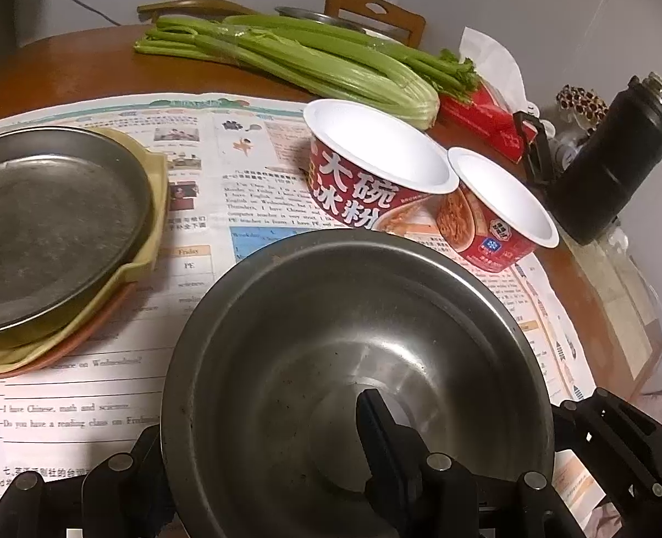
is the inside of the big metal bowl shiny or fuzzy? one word shiny
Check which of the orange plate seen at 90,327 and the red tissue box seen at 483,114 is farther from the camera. The red tissue box.
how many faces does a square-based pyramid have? a square-based pyramid has five faces.
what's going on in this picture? a black gripper is at a big metal bowl on a newspaper-covered table, with paper bowls, a metal pan and some celery around it.
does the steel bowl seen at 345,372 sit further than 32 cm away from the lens No.
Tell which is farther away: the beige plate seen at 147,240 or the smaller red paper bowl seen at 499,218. The smaller red paper bowl.
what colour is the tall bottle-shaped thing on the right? mostly black
